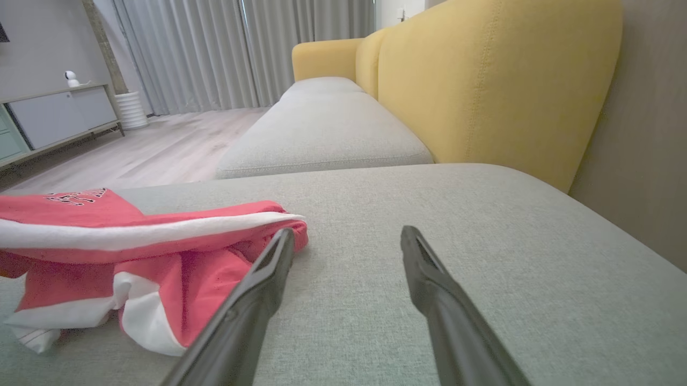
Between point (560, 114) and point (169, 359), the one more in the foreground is point (169, 359).
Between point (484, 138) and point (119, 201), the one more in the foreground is point (119, 201).
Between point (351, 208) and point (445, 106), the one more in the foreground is point (351, 208).
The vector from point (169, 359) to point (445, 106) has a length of 671 millimeters.
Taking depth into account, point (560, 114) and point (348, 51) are 2427 millimeters apart.
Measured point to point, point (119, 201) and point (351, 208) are 231 millimeters apart.
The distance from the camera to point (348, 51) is 2497 millimeters.
